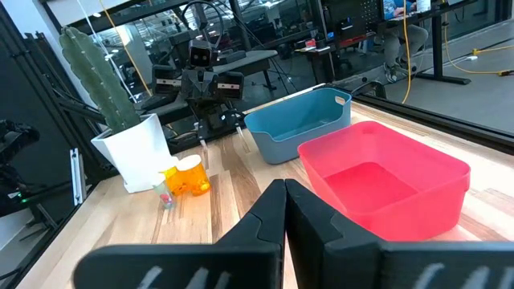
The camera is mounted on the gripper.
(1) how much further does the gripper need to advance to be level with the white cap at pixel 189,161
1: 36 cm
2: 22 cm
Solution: 1: 36 cm
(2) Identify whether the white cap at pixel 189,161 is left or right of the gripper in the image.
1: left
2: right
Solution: 1: left
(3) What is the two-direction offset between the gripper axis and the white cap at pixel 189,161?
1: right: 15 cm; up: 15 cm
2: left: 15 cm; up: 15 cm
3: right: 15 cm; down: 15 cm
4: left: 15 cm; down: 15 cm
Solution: 4: left: 15 cm; down: 15 cm
